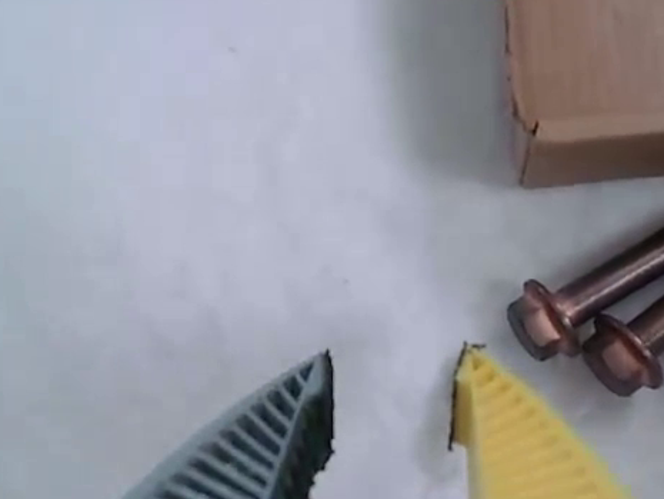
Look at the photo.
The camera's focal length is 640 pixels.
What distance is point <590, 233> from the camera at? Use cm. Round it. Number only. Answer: 16
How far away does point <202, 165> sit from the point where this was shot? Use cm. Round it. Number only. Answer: 18
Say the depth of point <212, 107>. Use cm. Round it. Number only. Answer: 18
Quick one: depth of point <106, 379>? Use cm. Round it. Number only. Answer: 18
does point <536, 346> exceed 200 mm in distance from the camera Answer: Nope
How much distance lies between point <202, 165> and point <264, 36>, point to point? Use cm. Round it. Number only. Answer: 4
